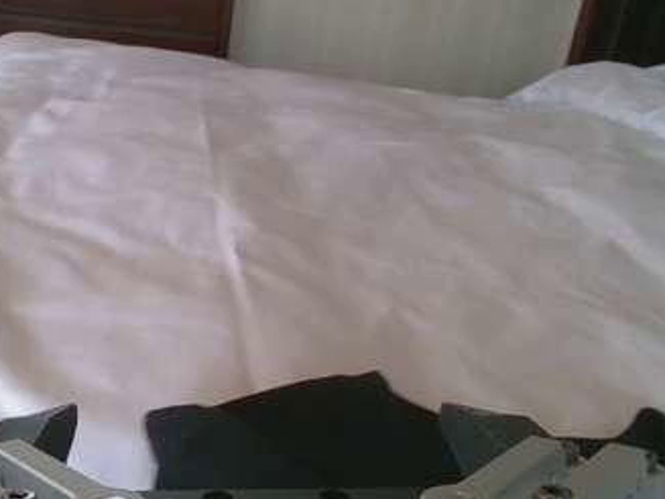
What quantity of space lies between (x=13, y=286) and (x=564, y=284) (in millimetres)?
432

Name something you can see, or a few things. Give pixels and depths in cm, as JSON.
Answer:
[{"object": "black t-shirt", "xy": [306, 432], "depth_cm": 38.7}]

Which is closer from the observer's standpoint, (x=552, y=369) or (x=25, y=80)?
(x=552, y=369)

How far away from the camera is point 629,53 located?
3.581 m

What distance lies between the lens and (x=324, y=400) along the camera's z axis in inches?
16.01

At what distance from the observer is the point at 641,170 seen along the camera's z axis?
3.472 feet

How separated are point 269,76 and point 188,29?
162.2 centimetres

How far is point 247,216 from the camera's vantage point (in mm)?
671

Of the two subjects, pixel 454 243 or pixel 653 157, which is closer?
pixel 454 243

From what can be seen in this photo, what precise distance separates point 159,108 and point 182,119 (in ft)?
0.161

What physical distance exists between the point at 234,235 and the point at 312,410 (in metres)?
0.264

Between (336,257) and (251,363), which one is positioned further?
(336,257)

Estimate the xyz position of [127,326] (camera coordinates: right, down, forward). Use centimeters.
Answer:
(-12.6, 4.8, 48.1)

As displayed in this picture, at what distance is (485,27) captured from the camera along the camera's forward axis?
3.584m

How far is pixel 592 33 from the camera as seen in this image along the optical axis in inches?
140.36

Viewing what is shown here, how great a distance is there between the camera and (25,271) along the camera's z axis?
1.769ft

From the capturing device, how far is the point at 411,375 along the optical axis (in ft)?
1.617

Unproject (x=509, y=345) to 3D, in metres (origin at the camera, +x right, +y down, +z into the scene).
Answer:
(0.117, 0.064, 0.562)
